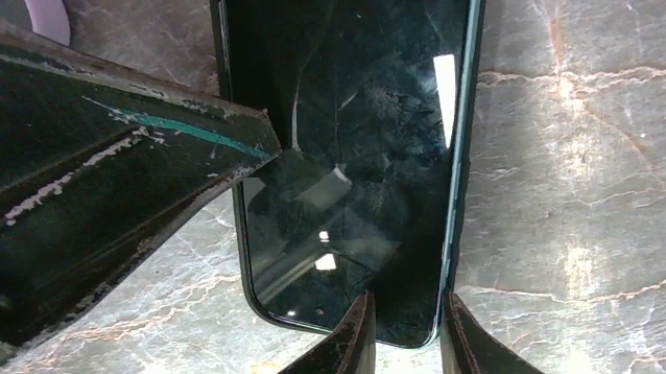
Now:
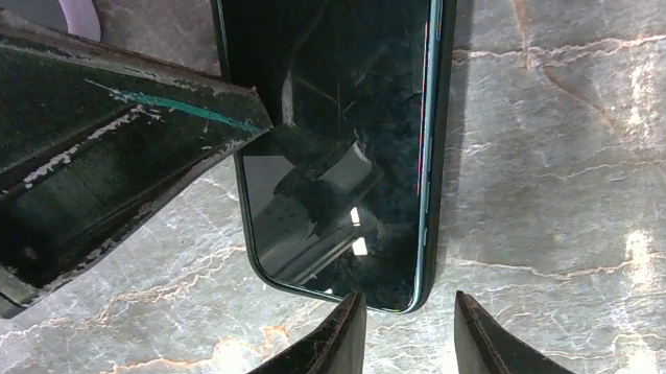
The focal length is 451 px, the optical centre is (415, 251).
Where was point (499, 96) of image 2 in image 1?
[529, 120]
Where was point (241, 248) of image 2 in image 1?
[229, 277]
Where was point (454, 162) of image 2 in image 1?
[477, 187]
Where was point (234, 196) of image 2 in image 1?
[224, 222]
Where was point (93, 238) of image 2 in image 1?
[81, 282]
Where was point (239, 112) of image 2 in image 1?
[249, 136]
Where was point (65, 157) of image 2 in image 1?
[56, 187]
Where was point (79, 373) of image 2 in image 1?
out of view
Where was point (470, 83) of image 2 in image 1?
[499, 106]
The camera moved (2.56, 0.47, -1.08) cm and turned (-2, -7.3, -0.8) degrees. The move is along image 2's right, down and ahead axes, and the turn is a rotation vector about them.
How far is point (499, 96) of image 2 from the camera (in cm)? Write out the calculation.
Same point in image 1: (529, 120)
Lens distortion: small
With the camera's turn undone = (529, 120) rotated by (2, 7.3, 0.8) degrees = (596, 99)
Shift in x = 596 − 499 = 97 px
Pixels from centre = 596 − 415 = 181 px
Depth = (focal length × move right − pixels from centre × move ahead) ÷ shift = (451 × 2.56 − 181 × (-1.08)) ÷ 97 = (1154.56 − (-195.48)) ÷ 97 = 1350.04 ÷ 97 = 13.9 cm
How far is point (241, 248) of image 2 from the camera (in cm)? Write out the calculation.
Same point in image 1: (229, 277)
Lens distortion: small
With the camera's turn undone = (229, 277) rotated by (2, 7.3, 0.8) degrees = (293, 258)
Shift in x = 293 − 241 = 52 px
Pixels from centre = 293 − 415 = -122 px
Depth = (focal length × move right − pixels from centre × move ahead) ÷ shift = (451 × 2.56 − (-122) × (-1.08)) ÷ 52 = (1154.56 − 131.76) ÷ 52 = 1022.8 ÷ 52 = 19.7 cm
